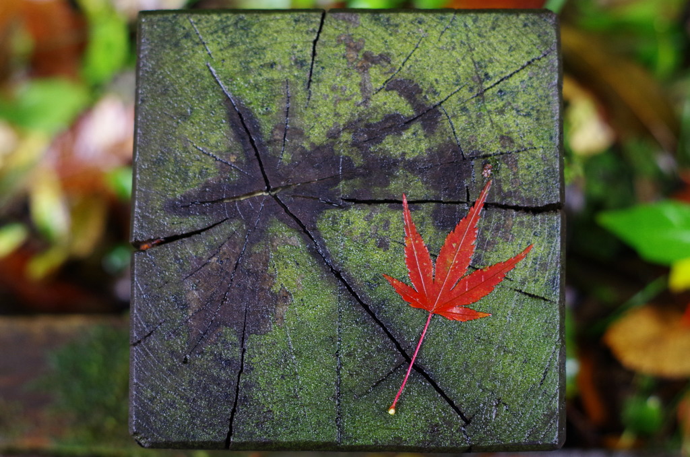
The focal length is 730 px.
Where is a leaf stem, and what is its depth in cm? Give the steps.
Location: (410, 367)
Endpoints: (391, 414), (432, 313)
Span in the image = sqrt((432 - 391)**2 + (414 - 313)**2) = 109 px
Real span ~ 3.0 cm
Distance = focal length * real span / span in the image = 730 * 3.0 / 109 = 20.1 cm
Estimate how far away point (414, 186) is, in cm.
20.4
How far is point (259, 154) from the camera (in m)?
0.204
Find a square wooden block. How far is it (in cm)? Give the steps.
Location: (331, 228)
Endpoints: (303, 449), (382, 13)
Span in the image = sqrt((382 - 303)**2 + (449 - 13)**2) = 443 px
Real span ~ 12.3 cm
Distance = focal length * real span / span in the image = 730 * 12.3 / 443 = 20.3 cm
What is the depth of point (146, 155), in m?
0.206
